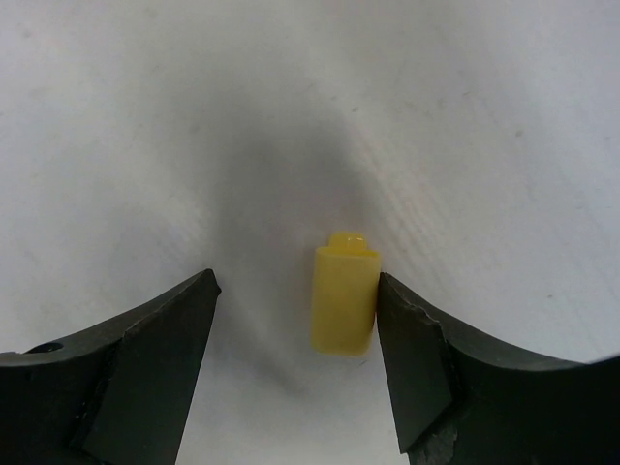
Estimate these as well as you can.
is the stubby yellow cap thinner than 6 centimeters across Yes
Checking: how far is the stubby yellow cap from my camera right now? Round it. About 14 centimeters.
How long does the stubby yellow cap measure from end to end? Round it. Roughly 5 centimeters at its longest.
